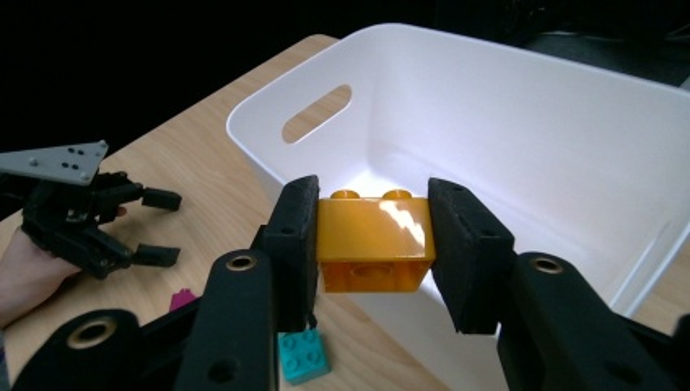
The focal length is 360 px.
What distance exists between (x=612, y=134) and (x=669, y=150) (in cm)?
3.0

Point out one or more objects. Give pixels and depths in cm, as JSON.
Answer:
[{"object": "tub", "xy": [521, 114], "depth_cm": 26.5}, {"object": "orange brick", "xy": [375, 245], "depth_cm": 9.6}]

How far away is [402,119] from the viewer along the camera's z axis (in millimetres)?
365

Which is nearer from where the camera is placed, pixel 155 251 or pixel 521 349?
pixel 521 349

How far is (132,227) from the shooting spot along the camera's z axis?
0.419 m

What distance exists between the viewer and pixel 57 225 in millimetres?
311

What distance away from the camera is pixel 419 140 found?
371mm

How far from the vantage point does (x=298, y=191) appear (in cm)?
9.5

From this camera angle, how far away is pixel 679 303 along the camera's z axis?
0.835 ft

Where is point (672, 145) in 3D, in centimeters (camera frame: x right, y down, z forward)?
(18.6, -2.8, 19.9)

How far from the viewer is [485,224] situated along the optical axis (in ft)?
0.254

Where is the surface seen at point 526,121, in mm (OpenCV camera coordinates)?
(138, -56, 265)

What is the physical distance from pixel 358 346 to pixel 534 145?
0.679ft

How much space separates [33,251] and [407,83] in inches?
15.46

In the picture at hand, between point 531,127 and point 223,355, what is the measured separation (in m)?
0.277

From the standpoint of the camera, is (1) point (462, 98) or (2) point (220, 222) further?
(2) point (220, 222)

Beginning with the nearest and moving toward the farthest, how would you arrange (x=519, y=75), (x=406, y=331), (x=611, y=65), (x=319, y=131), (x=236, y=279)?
(x=236, y=279) < (x=406, y=331) < (x=519, y=75) < (x=319, y=131) < (x=611, y=65)

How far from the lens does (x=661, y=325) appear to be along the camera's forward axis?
24.8 cm
